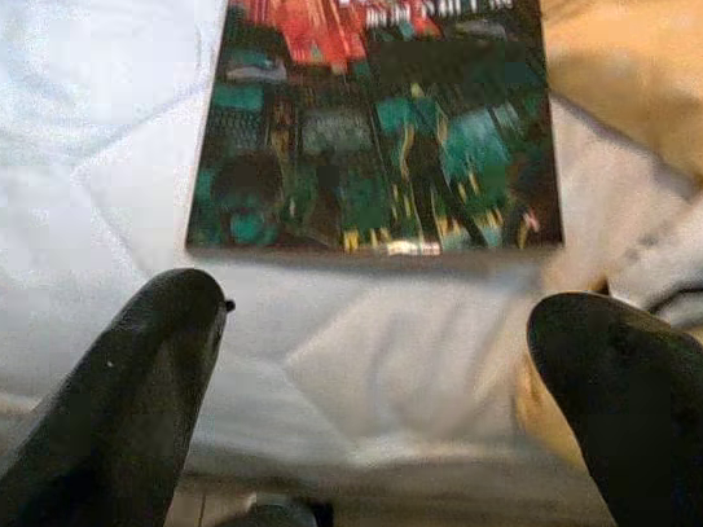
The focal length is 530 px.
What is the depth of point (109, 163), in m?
0.23
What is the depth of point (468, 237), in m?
0.20
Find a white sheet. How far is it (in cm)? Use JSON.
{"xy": [363, 380], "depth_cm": 23.6}
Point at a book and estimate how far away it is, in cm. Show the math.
Position in the image: (381, 123)
Edge pixels: (210, 106), (548, 106)
Span in the image = 548 - 210 = 338 px
Physical span ≈ 14.5 cm
Distance from the camera = focal length × physical span / span in the image = 530 × 14.5 / 338 = 22.7 cm
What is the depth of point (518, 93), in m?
0.21
